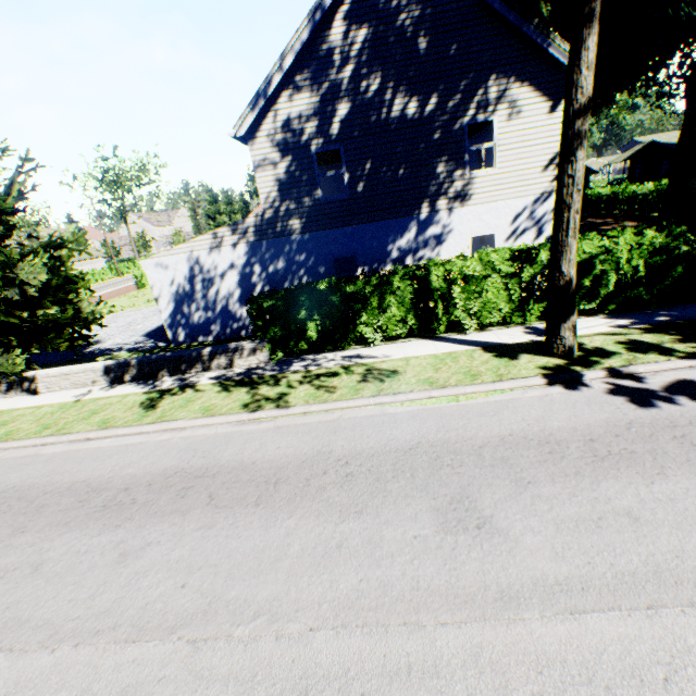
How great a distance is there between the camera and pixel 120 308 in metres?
26.0

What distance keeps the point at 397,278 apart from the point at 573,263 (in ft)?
14.3

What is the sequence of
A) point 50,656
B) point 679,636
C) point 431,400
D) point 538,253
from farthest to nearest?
point 538,253 → point 431,400 → point 50,656 → point 679,636

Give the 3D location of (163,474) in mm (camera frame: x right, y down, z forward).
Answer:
(-3453, 2374, 6520)

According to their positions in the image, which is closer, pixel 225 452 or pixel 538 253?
pixel 225 452

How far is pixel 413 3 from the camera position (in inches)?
400

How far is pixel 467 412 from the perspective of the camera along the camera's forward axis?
6.85 metres

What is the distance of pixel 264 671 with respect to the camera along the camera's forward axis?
3383mm

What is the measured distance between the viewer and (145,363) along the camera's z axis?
35.4 feet

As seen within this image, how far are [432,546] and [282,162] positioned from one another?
11949 millimetres

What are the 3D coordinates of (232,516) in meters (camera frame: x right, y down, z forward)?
(-1.76, 2.56, 5.30)

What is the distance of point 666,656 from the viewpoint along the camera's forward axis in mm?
3025

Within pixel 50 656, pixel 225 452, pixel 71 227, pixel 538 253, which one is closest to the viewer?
pixel 50 656

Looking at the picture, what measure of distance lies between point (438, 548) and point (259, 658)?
2.25 metres

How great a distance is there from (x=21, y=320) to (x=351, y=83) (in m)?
13.1

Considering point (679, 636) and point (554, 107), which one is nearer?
point (679, 636)

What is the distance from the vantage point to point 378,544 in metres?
4.46

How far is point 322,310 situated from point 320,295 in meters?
0.46

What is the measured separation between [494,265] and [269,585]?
9266 millimetres

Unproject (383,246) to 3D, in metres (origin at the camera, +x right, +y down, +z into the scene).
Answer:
(1.29, -3.70, 12.68)

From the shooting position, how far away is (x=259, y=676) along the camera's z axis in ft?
11.0

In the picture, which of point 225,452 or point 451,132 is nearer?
point 225,452

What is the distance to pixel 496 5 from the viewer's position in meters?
9.80
